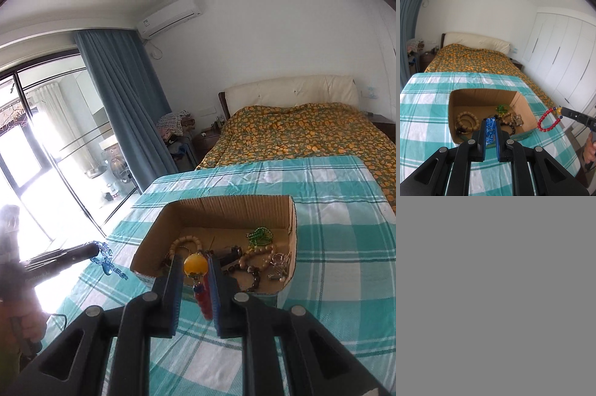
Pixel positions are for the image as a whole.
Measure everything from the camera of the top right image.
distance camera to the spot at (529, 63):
255 cm.
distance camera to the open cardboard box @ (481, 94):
36 cm.
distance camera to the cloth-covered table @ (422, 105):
30 cm.
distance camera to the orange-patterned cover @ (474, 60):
167 cm.
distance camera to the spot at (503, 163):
24 cm.
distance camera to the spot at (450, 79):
51 cm.
